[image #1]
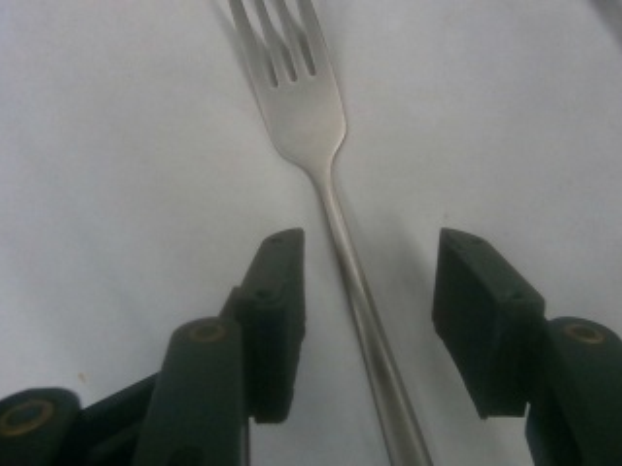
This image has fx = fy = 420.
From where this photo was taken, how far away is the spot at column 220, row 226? 13.0 cm
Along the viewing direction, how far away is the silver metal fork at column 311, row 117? 12.8 cm
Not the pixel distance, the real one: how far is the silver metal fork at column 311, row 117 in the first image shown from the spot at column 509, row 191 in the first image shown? 6.3 cm
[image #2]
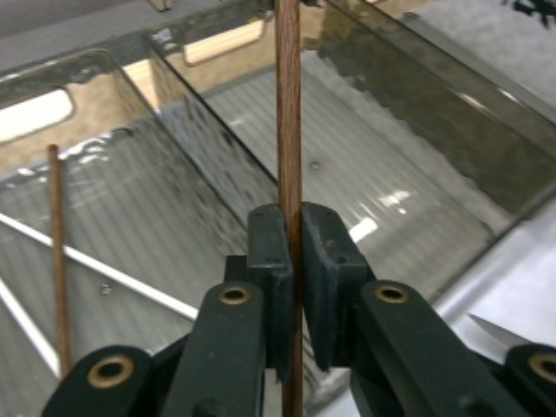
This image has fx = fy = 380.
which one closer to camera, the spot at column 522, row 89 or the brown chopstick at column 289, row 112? The brown chopstick at column 289, row 112
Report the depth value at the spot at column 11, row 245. 24.7 cm
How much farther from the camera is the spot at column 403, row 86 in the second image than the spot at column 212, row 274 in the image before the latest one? 17.4 cm
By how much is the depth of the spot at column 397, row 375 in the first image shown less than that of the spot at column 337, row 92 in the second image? 23.8 cm
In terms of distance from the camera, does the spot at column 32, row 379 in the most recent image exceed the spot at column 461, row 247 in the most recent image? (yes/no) No
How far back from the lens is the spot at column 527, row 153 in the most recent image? 24.4 cm
